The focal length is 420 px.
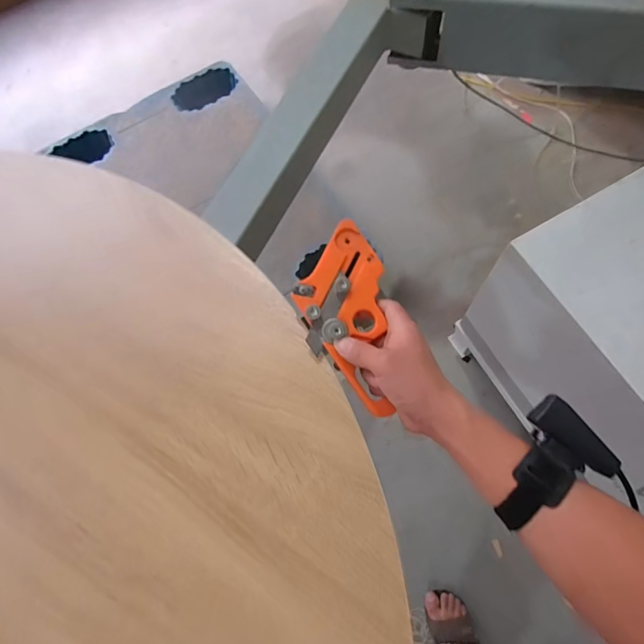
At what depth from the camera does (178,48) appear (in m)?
1.647

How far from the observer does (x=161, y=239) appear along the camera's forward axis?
470 millimetres

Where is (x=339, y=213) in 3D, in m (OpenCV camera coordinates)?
(0.055, -0.301, 1.177)

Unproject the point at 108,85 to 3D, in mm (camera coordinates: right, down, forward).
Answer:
(-787, -877, 1639)

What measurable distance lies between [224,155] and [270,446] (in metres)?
1.130

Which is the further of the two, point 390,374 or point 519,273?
point 519,273

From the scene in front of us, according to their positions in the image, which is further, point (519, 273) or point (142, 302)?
point (519, 273)

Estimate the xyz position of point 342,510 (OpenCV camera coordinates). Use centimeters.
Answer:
(1.9, 16.4, 35.6)

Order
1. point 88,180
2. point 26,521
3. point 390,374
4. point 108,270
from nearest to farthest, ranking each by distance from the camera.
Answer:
point 390,374, point 26,521, point 108,270, point 88,180

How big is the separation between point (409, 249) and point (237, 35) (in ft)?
3.590

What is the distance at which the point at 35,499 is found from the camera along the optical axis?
1.304 feet

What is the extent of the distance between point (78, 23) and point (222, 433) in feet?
6.987

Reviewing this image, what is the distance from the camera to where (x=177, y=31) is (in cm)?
166.2

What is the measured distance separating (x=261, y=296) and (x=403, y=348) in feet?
0.524

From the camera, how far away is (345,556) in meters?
0.344

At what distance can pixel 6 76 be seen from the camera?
5.727 feet

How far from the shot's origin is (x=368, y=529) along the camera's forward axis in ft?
1.140

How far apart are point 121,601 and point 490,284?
0.765m

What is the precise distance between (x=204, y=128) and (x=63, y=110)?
663 mm

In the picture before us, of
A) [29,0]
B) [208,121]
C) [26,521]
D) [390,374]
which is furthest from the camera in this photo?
[29,0]

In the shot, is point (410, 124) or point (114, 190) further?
point (410, 124)

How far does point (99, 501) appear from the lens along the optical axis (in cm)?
39.0

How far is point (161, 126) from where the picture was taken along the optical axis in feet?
4.538
